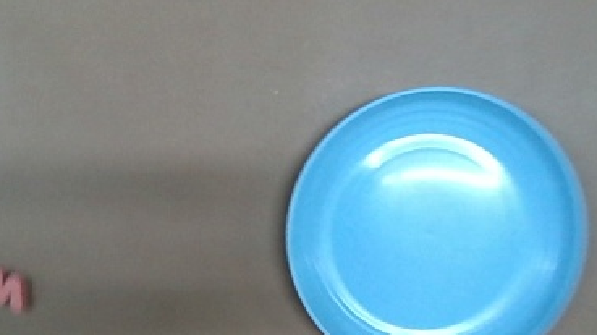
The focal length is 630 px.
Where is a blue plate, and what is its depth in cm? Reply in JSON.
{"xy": [439, 219], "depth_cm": 43.4}
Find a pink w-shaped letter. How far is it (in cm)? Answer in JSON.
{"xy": [7, 288], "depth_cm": 44.7}
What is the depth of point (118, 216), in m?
0.44
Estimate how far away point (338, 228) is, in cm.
43.4
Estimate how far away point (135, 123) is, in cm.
43.5
